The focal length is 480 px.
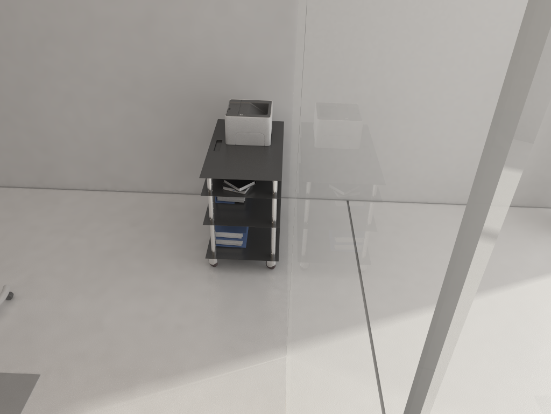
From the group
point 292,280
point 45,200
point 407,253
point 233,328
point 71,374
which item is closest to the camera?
point 407,253

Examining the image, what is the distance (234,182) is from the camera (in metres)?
3.39

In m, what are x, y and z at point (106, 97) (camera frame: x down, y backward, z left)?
(-0.94, -4.14, 1.46)

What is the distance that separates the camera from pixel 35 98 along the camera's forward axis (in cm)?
416

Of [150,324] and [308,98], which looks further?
[150,324]

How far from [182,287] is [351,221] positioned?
327cm

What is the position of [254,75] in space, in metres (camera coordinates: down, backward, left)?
(-1.10, -3.98, 0.17)

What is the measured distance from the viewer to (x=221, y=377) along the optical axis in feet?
9.72

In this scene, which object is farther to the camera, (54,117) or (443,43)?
(54,117)

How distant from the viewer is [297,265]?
184 centimetres

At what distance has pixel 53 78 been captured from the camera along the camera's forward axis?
13.3ft

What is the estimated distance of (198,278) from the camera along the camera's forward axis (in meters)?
3.69

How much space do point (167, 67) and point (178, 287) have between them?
5.93 feet

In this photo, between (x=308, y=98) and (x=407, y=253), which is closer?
(x=407, y=253)

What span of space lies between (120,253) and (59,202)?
1.06 metres

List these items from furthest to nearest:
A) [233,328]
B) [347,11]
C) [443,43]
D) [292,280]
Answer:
[233,328]
[292,280]
[347,11]
[443,43]

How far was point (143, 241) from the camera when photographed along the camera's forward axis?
4.05 m

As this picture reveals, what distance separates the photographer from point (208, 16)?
147 inches

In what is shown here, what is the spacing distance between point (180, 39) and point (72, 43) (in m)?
0.89

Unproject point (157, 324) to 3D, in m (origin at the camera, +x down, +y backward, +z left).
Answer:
(0.81, -3.30, 0.81)

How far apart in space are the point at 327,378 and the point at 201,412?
237 cm

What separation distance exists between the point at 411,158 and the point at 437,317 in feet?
0.30

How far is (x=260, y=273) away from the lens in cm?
376
